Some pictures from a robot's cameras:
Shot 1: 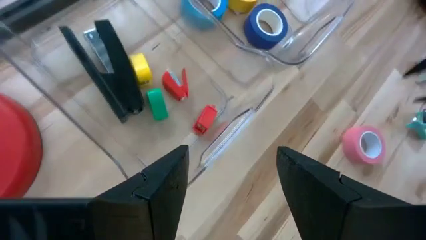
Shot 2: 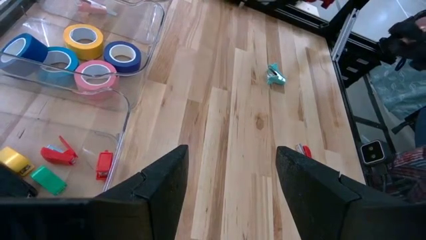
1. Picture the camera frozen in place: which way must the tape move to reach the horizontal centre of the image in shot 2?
right
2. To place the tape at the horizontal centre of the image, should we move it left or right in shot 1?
left
